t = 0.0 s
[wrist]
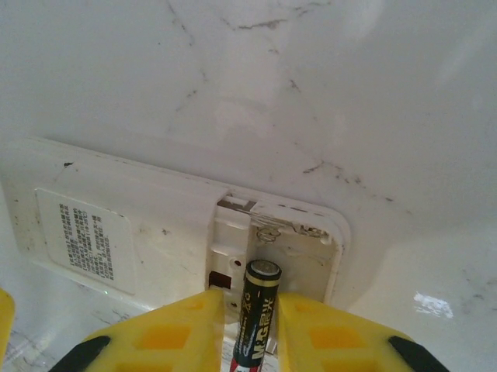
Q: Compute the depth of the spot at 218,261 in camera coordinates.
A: roughly 8.7 cm
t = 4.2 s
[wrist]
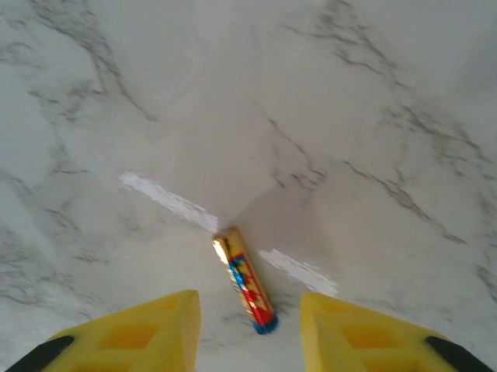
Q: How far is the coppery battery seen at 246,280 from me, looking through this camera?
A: roughly 11.0 cm
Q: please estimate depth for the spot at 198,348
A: roughly 13.5 cm
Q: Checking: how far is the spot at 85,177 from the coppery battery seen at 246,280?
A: roughly 7.6 cm
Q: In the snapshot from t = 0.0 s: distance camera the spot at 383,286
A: roughly 8.7 cm
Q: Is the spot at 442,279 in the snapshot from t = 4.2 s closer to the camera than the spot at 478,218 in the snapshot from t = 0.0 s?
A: no
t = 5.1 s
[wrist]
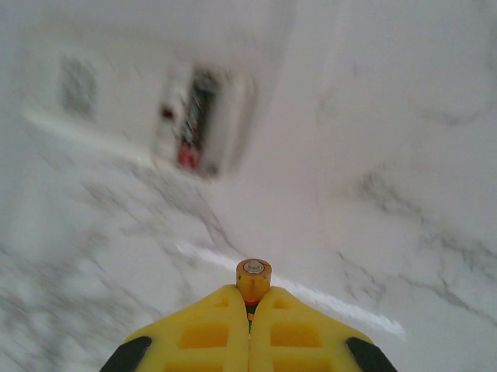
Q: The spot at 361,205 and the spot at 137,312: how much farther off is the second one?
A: roughly 4.7 cm
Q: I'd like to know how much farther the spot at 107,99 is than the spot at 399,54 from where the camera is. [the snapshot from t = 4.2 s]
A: roughly 2.3 cm
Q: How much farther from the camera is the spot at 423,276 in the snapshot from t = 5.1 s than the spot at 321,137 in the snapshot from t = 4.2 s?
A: 3.4 cm
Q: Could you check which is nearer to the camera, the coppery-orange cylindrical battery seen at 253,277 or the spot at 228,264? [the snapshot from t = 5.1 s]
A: the coppery-orange cylindrical battery seen at 253,277
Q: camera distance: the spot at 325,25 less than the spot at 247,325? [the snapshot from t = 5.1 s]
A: no
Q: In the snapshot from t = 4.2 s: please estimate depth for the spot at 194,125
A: roughly 10.7 cm
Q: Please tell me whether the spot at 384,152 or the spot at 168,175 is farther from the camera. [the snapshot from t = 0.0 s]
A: the spot at 168,175
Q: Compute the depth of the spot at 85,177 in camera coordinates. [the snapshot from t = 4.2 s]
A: roughly 12.2 cm
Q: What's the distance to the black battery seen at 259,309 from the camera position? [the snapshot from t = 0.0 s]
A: roughly 8.6 cm
